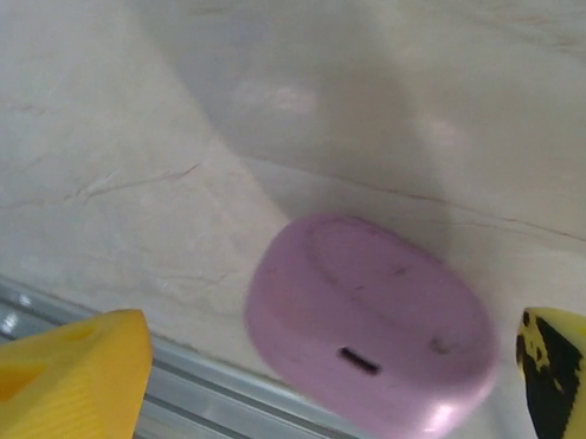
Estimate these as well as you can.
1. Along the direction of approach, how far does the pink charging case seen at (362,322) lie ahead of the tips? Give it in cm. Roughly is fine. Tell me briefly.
Roughly 1 centimeter ahead of the tips.
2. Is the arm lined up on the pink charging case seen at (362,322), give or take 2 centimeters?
Yes.
